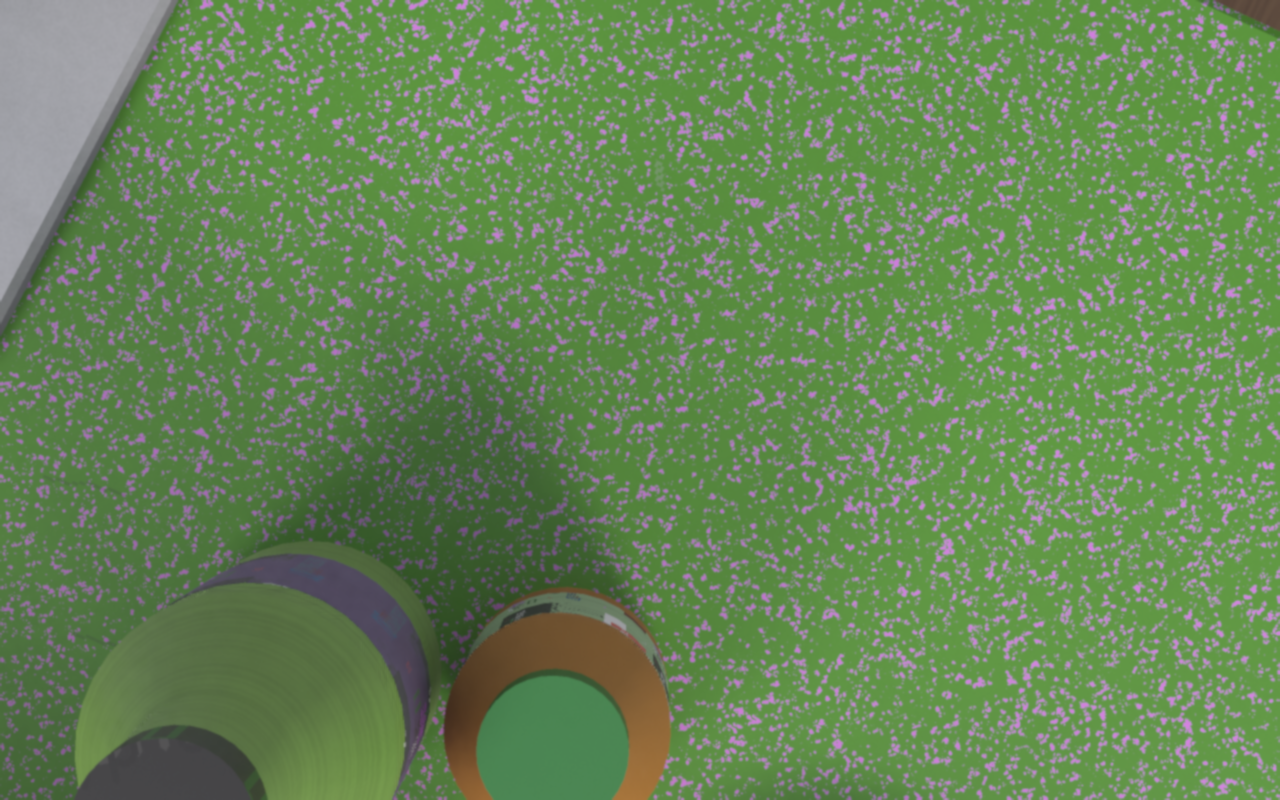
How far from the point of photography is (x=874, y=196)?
2.443 ft

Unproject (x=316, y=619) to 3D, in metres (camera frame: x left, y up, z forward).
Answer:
(0.060, -0.041, 0.608)

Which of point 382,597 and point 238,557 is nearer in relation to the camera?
point 382,597

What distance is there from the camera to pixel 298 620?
1.982 feet

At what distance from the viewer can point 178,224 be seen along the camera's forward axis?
2.444ft

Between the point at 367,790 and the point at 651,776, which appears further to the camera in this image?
the point at 651,776

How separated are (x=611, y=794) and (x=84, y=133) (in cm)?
20.3

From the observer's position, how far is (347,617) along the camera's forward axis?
63.2cm

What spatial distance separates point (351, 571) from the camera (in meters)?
0.699

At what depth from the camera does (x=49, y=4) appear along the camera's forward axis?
0.732 meters

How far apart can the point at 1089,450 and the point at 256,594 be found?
22.3 centimetres

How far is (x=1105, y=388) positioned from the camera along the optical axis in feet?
2.447

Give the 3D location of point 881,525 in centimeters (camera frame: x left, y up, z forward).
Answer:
(-5.5, -2.9, 74.7)

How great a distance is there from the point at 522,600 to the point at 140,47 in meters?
0.151

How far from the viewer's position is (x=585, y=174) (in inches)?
29.31

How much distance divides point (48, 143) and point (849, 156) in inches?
7.11

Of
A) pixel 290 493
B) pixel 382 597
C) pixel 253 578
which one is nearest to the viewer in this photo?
pixel 253 578
